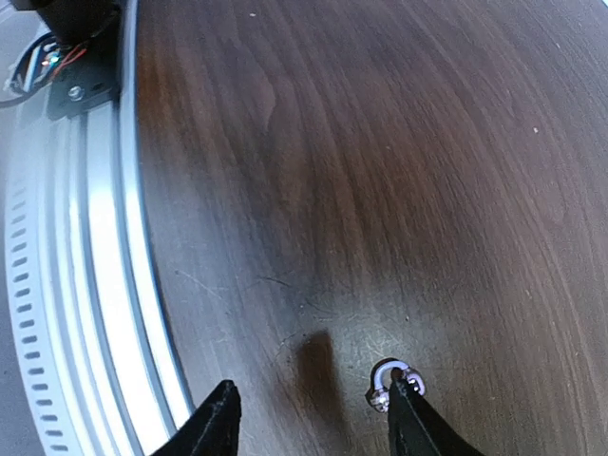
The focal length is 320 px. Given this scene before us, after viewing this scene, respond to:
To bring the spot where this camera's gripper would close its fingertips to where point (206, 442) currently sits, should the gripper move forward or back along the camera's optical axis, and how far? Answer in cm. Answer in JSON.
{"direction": "back", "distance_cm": 3.1}

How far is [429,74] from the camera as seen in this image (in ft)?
0.69

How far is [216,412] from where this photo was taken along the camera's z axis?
71 mm

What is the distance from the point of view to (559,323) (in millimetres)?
167

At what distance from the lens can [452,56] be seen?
0.22 metres

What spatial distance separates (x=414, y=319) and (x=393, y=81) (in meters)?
0.16

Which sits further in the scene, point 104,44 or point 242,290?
point 104,44

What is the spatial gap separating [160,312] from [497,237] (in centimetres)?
20.8

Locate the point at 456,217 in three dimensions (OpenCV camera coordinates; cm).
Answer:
(9.1, -0.6, 18.4)

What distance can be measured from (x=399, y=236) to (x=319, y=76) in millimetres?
121

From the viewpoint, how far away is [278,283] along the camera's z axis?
0.560ft

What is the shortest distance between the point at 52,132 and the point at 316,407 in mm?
267

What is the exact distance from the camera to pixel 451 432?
0.197 feet

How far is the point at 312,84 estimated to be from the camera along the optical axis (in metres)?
0.20

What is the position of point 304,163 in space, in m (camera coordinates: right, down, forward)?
(-0.002, -0.037, 0.189)

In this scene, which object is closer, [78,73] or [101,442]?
[101,442]

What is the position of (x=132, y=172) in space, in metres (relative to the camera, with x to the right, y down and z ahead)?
(-0.112, -0.034, 0.183)

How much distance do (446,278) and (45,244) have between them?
0.26 meters

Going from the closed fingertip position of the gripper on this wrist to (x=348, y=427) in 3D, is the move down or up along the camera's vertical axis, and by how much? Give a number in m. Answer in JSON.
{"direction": "down", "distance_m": 0.055}

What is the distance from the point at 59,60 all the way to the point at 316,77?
0.23m

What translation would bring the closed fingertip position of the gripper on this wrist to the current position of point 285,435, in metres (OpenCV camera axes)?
(-0.014, 0.059, 0.057)

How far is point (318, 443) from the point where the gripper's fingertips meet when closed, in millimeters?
85

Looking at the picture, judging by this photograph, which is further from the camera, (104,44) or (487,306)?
(104,44)

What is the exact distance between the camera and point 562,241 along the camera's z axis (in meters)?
0.18

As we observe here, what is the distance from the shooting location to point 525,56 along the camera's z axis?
227 mm
